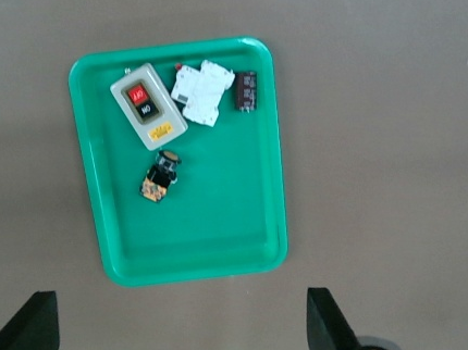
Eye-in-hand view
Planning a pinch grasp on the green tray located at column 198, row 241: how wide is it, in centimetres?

26.7

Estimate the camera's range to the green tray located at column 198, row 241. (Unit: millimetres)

623

